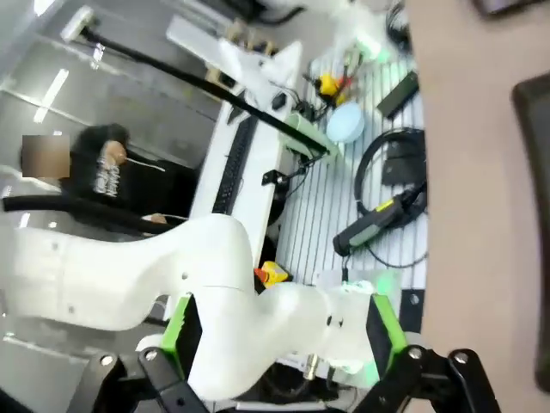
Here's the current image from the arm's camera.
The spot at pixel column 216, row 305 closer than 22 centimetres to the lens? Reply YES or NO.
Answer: NO.
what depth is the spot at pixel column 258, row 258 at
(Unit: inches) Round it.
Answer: 35 inches.
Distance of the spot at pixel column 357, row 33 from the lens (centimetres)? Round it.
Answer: 76 centimetres.
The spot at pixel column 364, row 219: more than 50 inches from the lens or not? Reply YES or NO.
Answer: NO.
